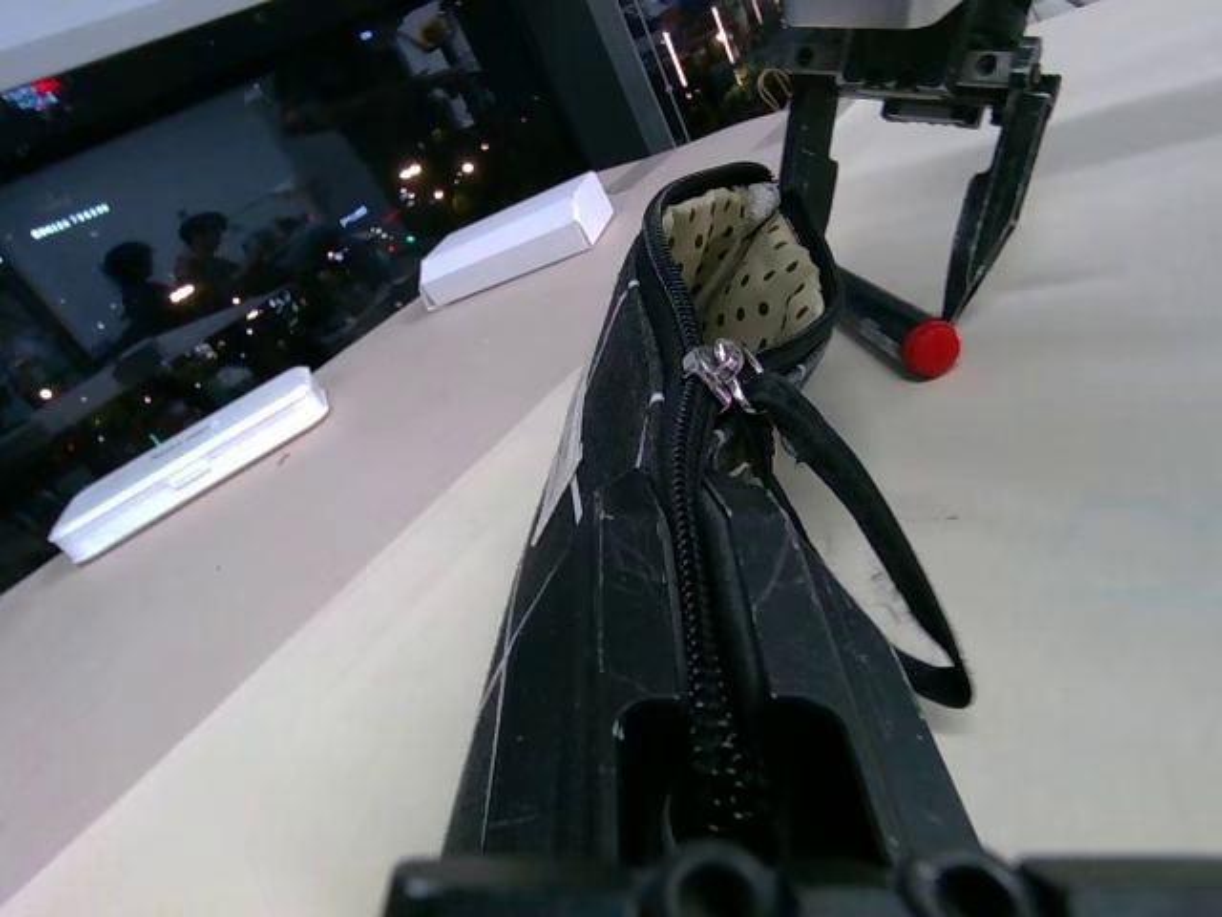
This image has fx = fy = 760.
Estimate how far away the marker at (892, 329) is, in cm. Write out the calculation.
Actual span ≈ 1.8 cm
Edges: (880, 353), (906, 303)
Span in pixels = sqrt((906 - 880)^2 + (353 - 303)^2) = 56 px
Depth = focal length * actual span / span in pixels = 760 * 1.8 / 56 = 24.4 cm
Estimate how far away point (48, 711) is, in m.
0.33
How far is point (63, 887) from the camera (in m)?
0.22
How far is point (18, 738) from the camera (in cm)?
32.0
